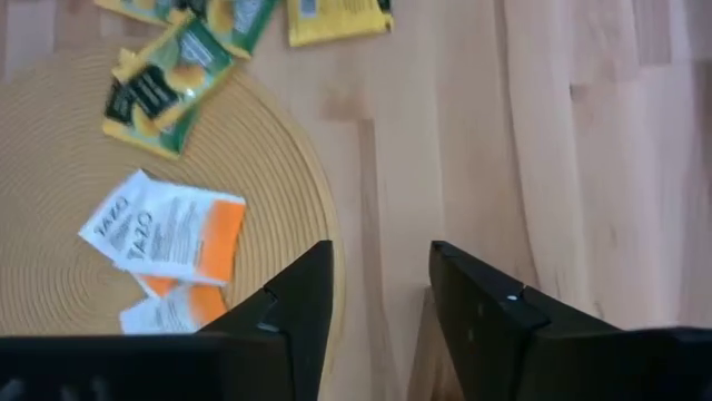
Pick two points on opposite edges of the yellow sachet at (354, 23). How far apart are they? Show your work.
True size ≈ 7.6 cm
Opposite edges: (289, 23), (393, 23)
Apparent size = 393 − 289 = 104 px
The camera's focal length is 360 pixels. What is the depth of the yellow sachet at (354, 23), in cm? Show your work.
Depth = focal length × true size ÷ apparent size = 360 × 7.6 ÷ 104 = 26.3 cm
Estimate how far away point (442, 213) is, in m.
0.244
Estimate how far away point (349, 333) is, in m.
0.247
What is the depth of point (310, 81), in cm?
26.3
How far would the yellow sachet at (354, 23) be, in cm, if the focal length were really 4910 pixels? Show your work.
Depth = focal length × true size ÷ apparent size = 4910 × 7.6 ÷ 104 = 358.8 cm
